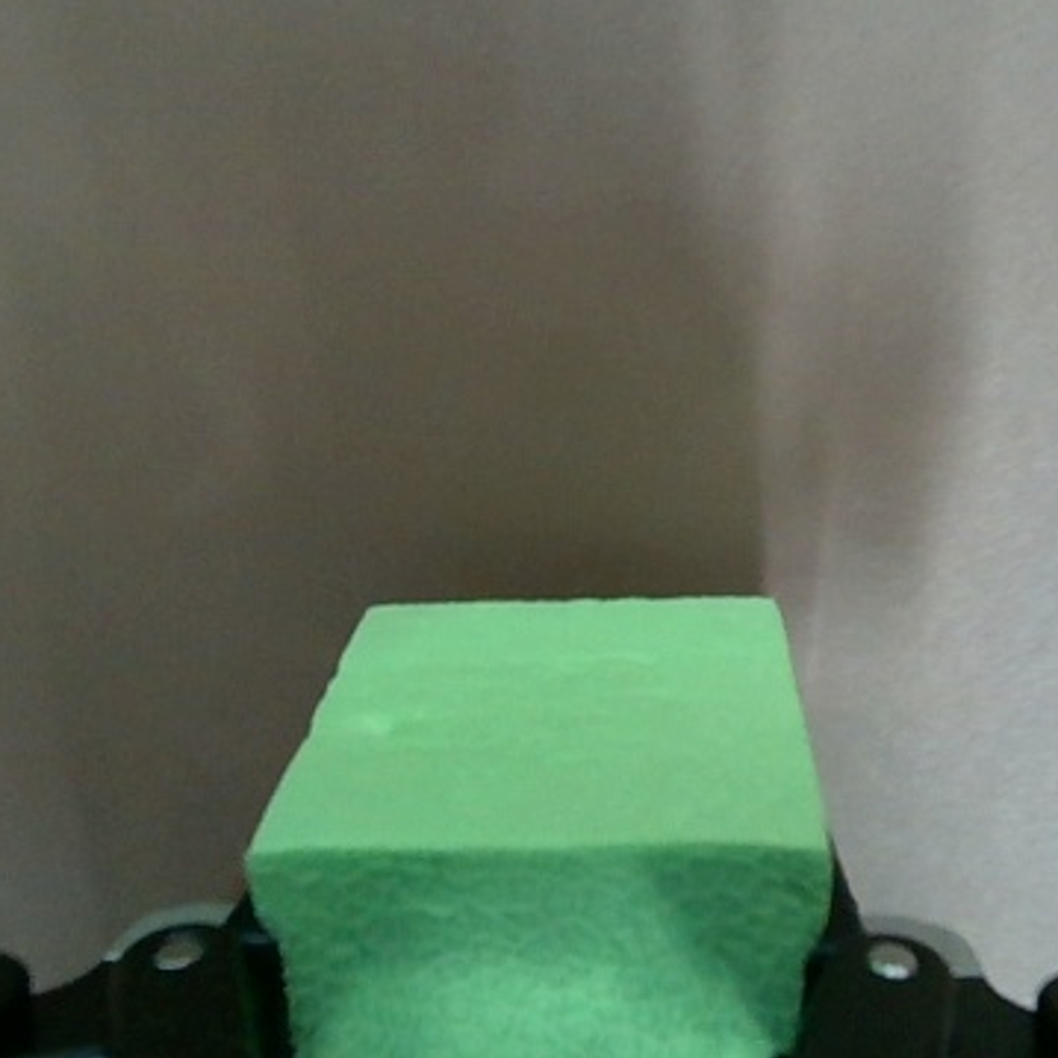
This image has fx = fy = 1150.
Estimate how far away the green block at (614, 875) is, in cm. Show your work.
True span ≈ 5.9 cm
Edge pixels: (251, 875), (829, 875)
Span in pixels = 829 − 251 = 578 px
Distance = focal length × true span ÷ span in pixels = 1150 × 5.9 ÷ 578 = 11.7 cm
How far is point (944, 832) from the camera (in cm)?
18.3
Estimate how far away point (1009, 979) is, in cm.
18.9
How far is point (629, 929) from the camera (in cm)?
12.0
